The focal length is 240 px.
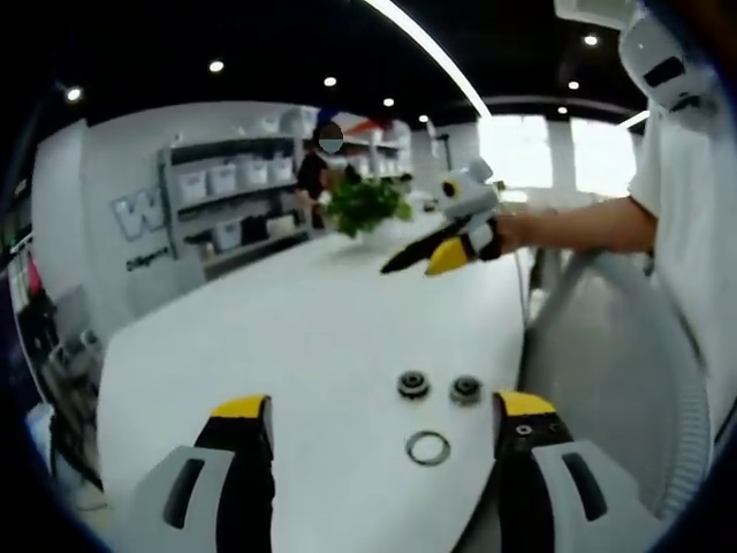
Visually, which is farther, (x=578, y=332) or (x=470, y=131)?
(x=470, y=131)

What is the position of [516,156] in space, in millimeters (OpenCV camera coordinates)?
(2783, -2538, 3860)

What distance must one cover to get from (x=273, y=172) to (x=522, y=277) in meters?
2.377

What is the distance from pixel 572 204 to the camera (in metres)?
3.538

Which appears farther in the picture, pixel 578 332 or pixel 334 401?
pixel 334 401

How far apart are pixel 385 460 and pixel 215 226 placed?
2442 millimetres

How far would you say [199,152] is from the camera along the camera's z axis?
1.638m

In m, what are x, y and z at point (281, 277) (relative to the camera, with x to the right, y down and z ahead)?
(-0.348, -0.022, 0.845)

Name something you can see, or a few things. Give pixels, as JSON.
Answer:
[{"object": "ring", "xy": [426, 446]}]

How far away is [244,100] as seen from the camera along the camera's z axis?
6.655 ft

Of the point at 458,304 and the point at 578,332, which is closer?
the point at 578,332

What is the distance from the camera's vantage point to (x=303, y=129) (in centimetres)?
228.3

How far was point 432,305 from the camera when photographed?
0.516m

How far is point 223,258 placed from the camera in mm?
1909

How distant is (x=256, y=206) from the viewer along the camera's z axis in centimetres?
254.3

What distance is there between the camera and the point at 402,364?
1.178ft

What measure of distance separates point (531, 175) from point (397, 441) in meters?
5.239

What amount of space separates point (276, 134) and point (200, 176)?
902 mm
